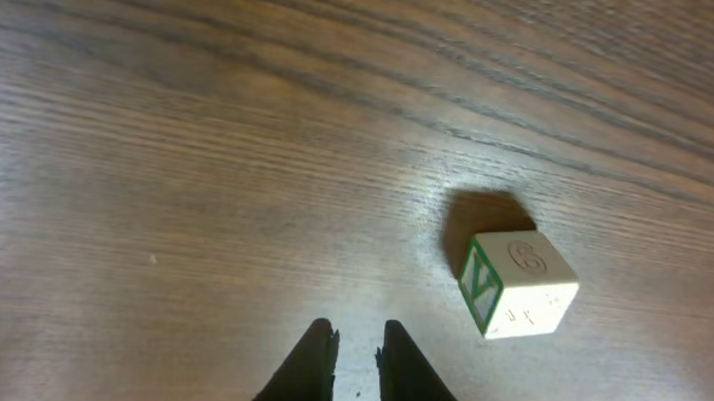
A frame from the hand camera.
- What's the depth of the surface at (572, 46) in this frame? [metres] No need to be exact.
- around 0.12 m
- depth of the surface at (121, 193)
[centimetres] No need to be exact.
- around 12 cm
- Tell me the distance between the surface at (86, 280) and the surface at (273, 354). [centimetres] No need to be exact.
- around 8 cm
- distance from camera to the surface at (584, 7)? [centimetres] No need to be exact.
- around 11 cm
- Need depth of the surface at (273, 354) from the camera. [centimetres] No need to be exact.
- around 18 cm
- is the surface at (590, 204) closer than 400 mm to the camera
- yes
